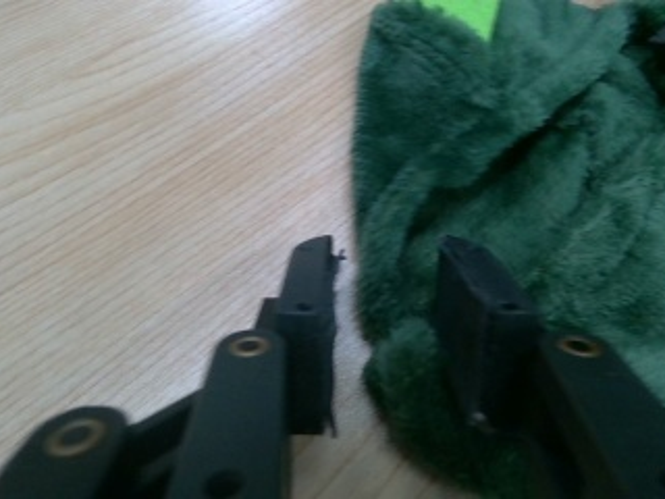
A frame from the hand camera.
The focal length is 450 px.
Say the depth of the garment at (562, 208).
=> It's about 9.9 centimeters away.
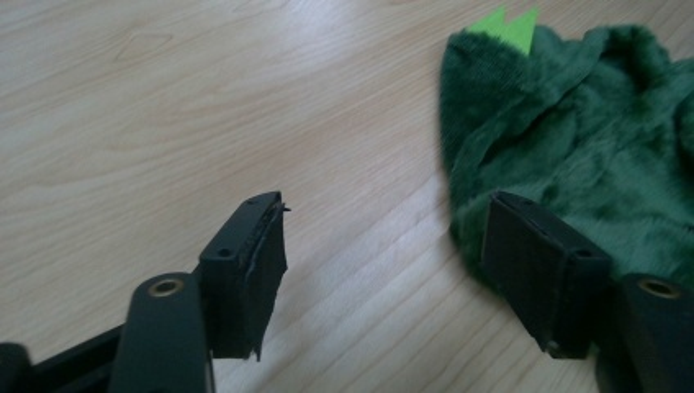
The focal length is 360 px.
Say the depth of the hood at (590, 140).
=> It's about 15.5 centimeters away.
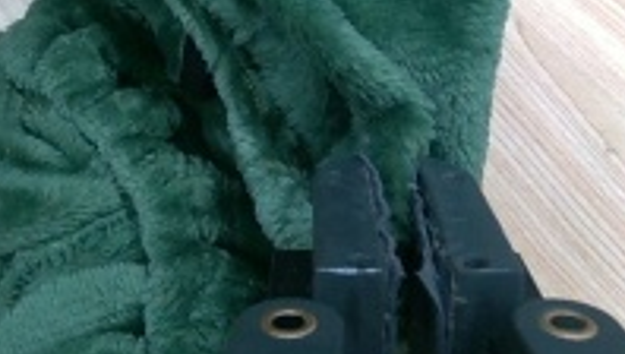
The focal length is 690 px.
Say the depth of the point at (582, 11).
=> It's about 25.3 centimeters away.
